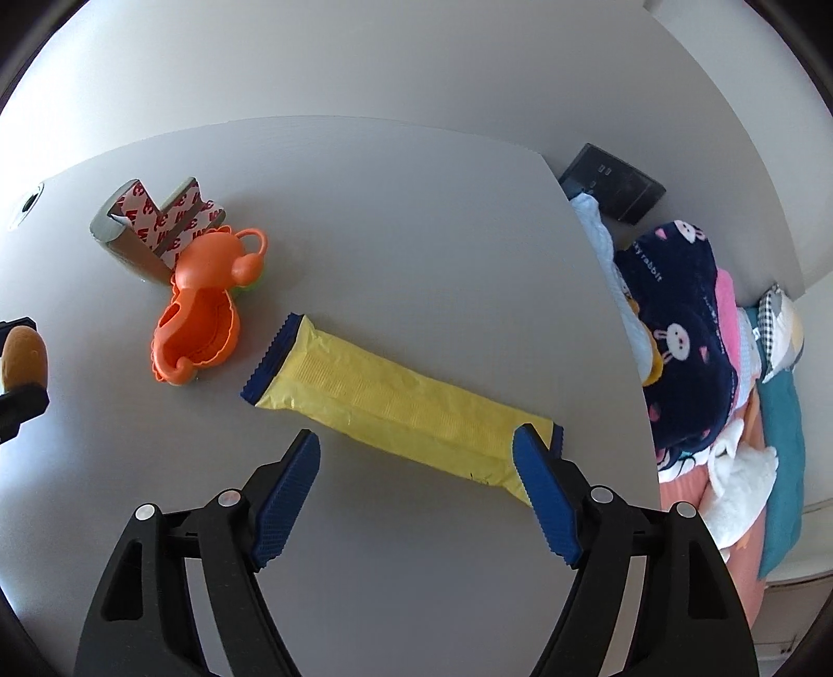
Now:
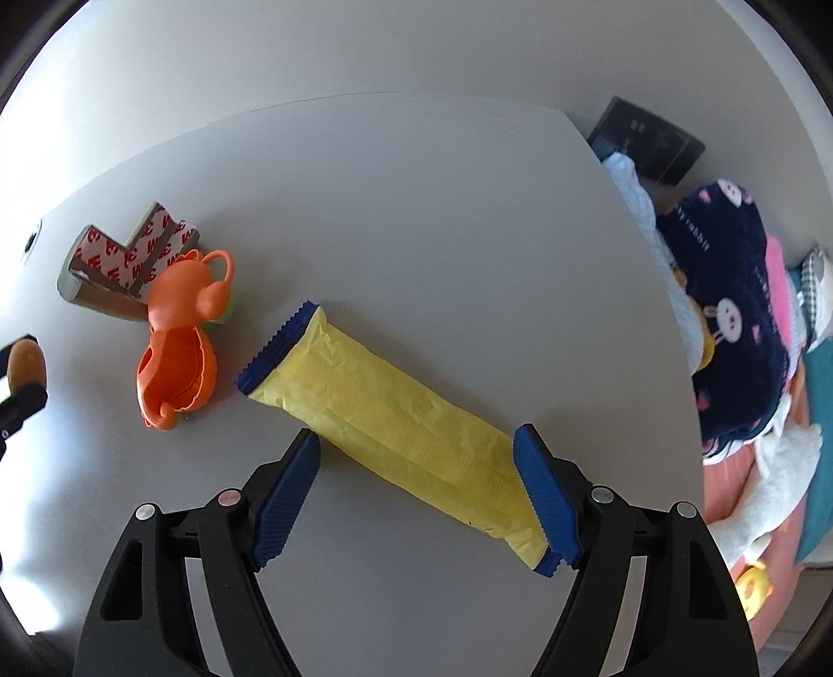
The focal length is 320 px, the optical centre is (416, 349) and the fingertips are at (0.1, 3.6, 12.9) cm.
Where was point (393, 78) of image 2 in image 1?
[397, 107]
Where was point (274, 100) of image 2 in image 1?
[290, 110]
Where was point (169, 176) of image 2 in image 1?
[188, 161]
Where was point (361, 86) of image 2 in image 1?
[367, 110]
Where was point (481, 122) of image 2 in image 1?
[471, 156]
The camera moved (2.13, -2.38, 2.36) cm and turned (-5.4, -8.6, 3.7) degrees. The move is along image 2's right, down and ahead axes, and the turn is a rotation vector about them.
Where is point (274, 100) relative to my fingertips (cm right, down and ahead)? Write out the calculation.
In image 1: (290, 110)
Lens distortion: too large to triangulate
Depth by eye ≈ 17.1 cm
Right of the camera ≈ -10.9 cm
Down from the camera ≈ -19.1 cm
Offset = (right, down, depth) - fingertips = (-10.9, -19.1, 17.1) - (0.1, 3.6, 12.9) = (-11.0, -22.7, 4.2) cm
Between the fingers? no
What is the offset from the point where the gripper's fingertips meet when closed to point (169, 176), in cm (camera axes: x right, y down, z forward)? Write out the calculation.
In image 1: (188, 161)
Lens distortion: too large to triangulate
Depth by eye ≈ 15.0 cm
Right of the camera ≈ -17.5 cm
Down from the camera ≈ -12.3 cm
Offset = (right, down, depth) - fingertips = (-17.5, -12.3, 15.0) - (0.1, 3.6, 12.9) = (-17.6, -15.9, 2.1) cm
Between the fingers? no
